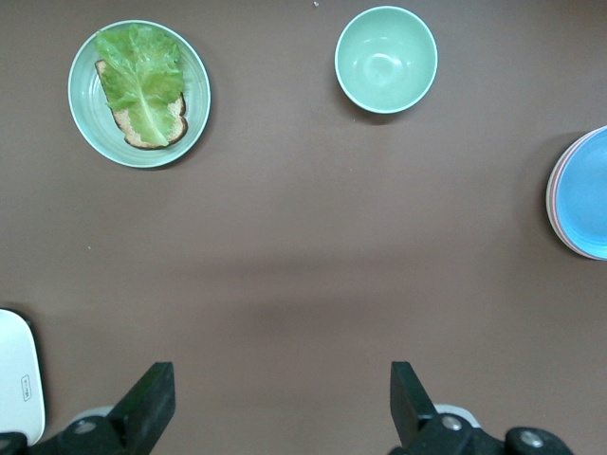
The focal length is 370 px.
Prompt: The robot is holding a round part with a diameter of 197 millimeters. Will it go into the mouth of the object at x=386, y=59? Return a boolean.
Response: false

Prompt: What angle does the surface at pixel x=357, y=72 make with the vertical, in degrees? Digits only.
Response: 74

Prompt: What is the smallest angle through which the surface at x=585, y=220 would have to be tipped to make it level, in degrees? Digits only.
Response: 8

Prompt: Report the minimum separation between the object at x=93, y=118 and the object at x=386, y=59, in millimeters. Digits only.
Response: 177

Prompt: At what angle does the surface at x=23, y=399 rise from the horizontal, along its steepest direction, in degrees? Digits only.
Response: 39

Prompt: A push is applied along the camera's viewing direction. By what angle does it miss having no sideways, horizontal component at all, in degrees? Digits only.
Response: 7

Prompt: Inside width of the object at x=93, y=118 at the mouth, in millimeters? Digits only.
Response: 191

